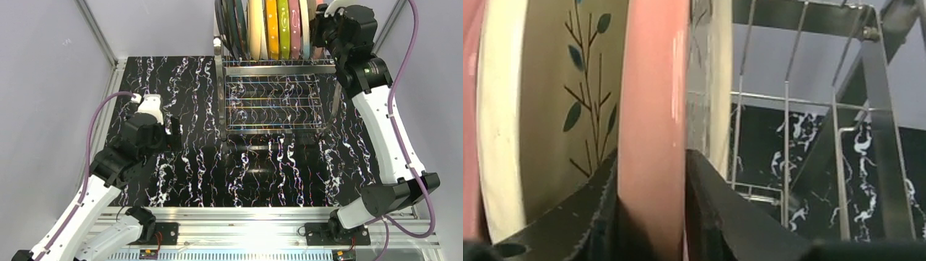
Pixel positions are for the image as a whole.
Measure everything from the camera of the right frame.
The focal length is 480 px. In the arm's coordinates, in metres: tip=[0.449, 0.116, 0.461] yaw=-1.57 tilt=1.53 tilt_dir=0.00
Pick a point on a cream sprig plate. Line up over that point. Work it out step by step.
Cream sprig plate: pixel (551, 43)
Where the gripper would land: (655, 160)
Offset right in the picture ≈ -0.027 m
Offset up in the picture ≈ 0.016 m
Picture right, in the arm's axes = (cos(yaw), sin(yaw)) = (cos(-1.57), sin(-1.57)) = (0.001, -1.000)
Picture up, in the arm's axes = (-sin(yaw), cos(yaw)) = (1.000, 0.001)
Move = offset right · picture right + offset up · picture up = -0.027 · (0.001, -1.000) + 0.016 · (1.000, 0.001) = (0.016, 0.027) m
Target = tip + move = (0.449, 0.116) + (0.016, 0.027) = (0.465, 0.143) m
Length of the move = √(0.016² + 0.027²) = 0.031 m
Lined up already (within 0.02 m)? 0.031 ≥ 0.02, so no
